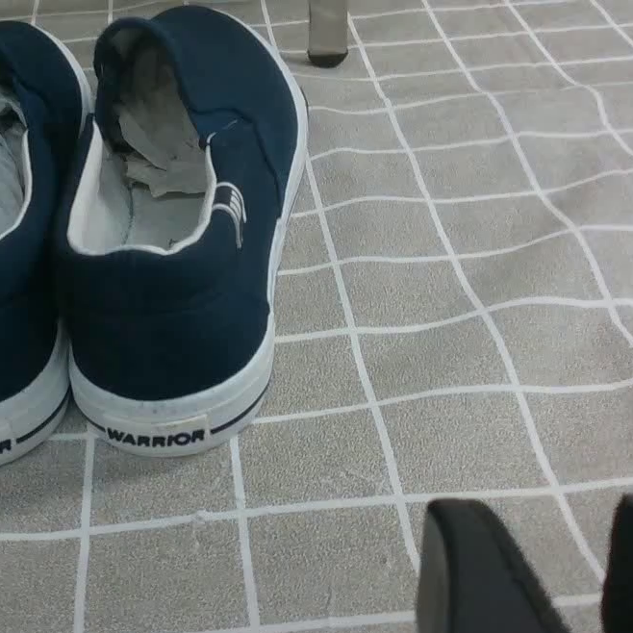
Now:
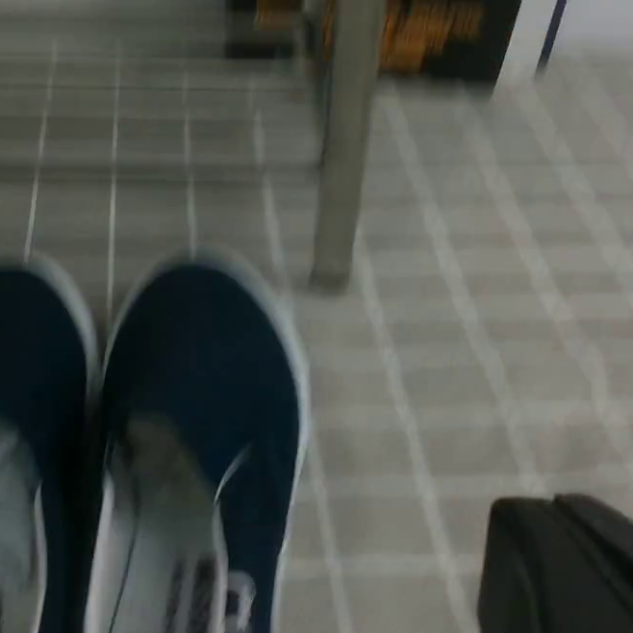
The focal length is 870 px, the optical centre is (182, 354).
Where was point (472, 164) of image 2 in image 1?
out of view
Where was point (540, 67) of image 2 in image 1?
out of view
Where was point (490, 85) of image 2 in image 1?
out of view
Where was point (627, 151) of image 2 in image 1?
out of view
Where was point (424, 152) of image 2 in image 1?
out of view
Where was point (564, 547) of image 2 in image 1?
on the gripper
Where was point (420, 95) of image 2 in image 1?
out of view
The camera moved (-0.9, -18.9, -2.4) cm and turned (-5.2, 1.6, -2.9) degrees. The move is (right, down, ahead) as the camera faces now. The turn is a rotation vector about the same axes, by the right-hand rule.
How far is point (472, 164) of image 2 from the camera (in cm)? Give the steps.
Same point in image 1: out of view, so can't triangulate
Estimated depth ≈ 58.6 cm
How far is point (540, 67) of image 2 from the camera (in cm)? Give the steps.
Same point in image 1: out of view, so can't triangulate
Estimated depth ≈ 66.7 cm
